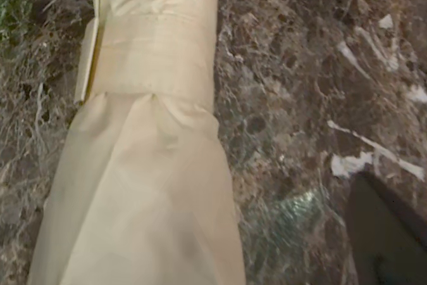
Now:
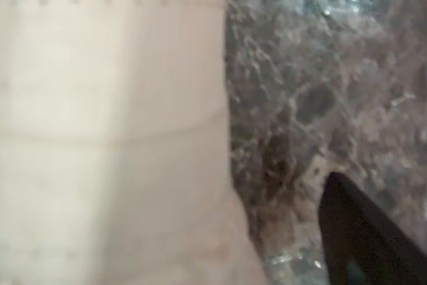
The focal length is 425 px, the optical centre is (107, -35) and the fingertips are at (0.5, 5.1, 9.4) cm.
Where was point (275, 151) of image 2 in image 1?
[235, 144]
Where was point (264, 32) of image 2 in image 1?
[233, 84]
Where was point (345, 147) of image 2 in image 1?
[270, 150]
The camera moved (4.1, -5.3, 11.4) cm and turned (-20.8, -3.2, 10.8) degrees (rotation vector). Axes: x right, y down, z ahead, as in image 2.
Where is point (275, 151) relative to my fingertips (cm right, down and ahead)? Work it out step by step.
Same point in image 1: (235, 144)
Lens distortion: small
Corrected for the turn = (235, 144) rotated by (20.8, 3.2, -10.8) degrees = (267, -45)
Shift in y = -45 − 151 = -196 px
Pixels from centre = -45 − (-35) = -10 px
Depth = (focal length × move down − pixels from centre × move ahead) ÷ shift = (425 × (-5.3) − (-10) × 11.4) ÷ (-196) = (-2252.5 − (-114)) ÷ (-196) = -2138.5 ÷ (-196) = 10.9 cm
Right of the camera ≈ 4.3 cm
Down from the camera ≈ 4.5 cm
Offset = (right, down, depth) − fingertips = (4.3, 4.5, 10.9) − (0.5, 5.1, 9.4) = (3.8, -0.6, 1.5) cm
Would the fingertips close on that exact spot? no
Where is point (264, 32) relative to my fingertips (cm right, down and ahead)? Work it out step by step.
Same point in image 1: (233, 84)
Lens distortion: small, but non-square pixels can throw off triangulation
Estimated depth ≈ 10.7 cm
Right of the camera = (x − centre x) × depth ÷ focal length = (264 − 107) × 10.7 ÷ 425 = 4.0 cm
Down from the camera = (y − centre y) × depth ÷ focal length = (32 − (-35)) × 10.7 ÷ 425 = 1.7 cm
Offset = (right, down, depth) − fingertips = (4.0, 1.7, 10.7) − (0.5, 5.1, 9.4) = (3.5, -3.4, 1.3) cm
Would the fingertips close on that exact spot? no
